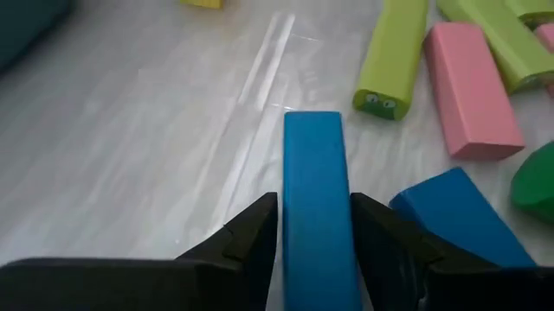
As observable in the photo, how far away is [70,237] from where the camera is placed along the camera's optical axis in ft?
0.354

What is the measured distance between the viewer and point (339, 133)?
11.0cm

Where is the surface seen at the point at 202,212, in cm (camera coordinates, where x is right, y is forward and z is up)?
(-3.1, 11.4, -2.2)

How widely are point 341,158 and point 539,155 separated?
0.273 feet

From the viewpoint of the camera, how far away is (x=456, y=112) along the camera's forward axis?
12.4cm

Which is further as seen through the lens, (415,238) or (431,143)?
(431,143)

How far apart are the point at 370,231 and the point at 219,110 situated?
0.293ft

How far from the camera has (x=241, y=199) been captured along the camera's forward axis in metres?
0.116

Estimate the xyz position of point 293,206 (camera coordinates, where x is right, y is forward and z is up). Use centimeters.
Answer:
(0.5, 9.7, -1.6)

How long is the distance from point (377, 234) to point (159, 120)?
0.108m

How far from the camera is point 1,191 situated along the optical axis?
0.378 feet

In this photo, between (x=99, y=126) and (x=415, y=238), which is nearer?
(x=415, y=238)

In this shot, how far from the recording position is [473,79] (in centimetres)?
13.1

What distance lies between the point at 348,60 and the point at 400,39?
27 millimetres

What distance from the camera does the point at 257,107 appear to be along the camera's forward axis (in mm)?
137

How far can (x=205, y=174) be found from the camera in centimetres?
12.1

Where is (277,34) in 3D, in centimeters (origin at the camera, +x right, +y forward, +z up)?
(-0.1, 15.9, 7.0)

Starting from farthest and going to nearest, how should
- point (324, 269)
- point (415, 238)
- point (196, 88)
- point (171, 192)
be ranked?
point (196, 88)
point (171, 192)
point (324, 269)
point (415, 238)

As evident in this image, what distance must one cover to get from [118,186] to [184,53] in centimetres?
7.8

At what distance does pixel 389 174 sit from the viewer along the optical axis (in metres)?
0.123

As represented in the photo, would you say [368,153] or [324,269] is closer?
[324,269]

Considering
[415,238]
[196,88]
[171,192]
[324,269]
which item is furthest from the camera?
[196,88]

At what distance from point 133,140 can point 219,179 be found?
4.5 centimetres
